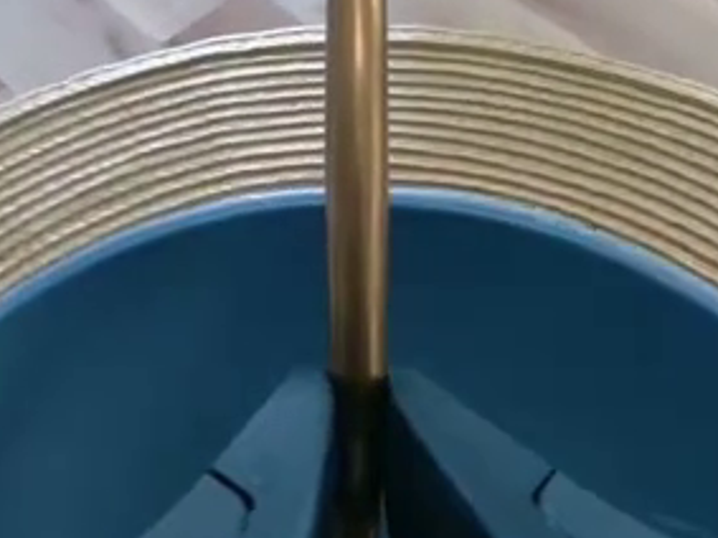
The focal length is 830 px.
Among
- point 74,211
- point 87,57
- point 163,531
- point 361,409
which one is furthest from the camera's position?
point 87,57

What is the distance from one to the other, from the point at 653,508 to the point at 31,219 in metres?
0.17

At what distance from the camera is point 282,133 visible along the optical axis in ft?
0.78

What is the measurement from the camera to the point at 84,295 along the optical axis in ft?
0.41

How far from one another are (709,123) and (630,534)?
19.9cm

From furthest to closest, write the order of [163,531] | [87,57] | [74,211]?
[87,57]
[74,211]
[163,531]

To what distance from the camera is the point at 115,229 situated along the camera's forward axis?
21.8cm

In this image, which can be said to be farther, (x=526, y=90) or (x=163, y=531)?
(x=526, y=90)

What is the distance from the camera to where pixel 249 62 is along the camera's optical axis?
0.25 metres

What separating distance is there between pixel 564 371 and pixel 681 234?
0.332 feet

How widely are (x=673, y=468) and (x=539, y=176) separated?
0.377ft

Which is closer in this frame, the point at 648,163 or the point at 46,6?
the point at 648,163

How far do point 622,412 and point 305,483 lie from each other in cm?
7.3

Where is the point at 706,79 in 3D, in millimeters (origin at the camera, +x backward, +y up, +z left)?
(-253, 56, -102)

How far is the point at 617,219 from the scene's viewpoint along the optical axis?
221 mm

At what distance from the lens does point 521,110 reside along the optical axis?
0.793 feet

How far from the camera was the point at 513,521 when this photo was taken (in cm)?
6.8

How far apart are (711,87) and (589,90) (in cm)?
3.5

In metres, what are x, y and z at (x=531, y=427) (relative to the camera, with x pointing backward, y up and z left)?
(-0.137, -0.026, -0.028)

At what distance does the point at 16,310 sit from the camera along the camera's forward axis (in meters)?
0.12

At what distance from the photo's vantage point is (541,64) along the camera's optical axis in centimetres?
25.2

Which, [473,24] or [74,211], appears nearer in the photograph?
[74,211]

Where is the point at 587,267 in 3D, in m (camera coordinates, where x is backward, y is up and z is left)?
(-0.130, 0.000, -0.035)
